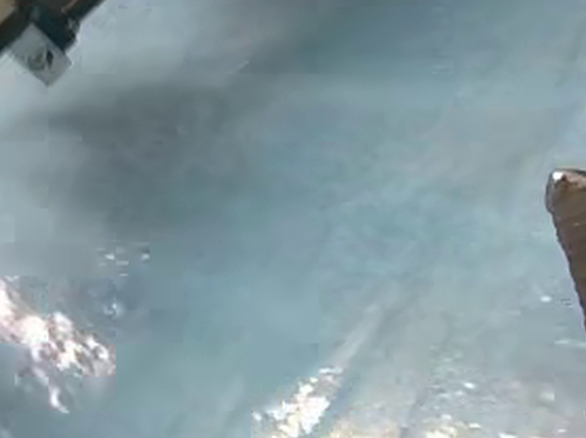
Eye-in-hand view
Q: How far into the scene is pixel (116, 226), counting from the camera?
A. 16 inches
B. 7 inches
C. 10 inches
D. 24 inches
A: C
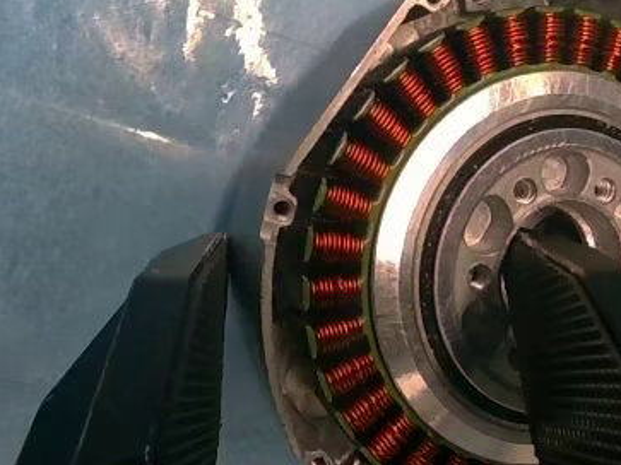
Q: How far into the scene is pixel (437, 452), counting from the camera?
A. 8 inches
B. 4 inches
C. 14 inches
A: B
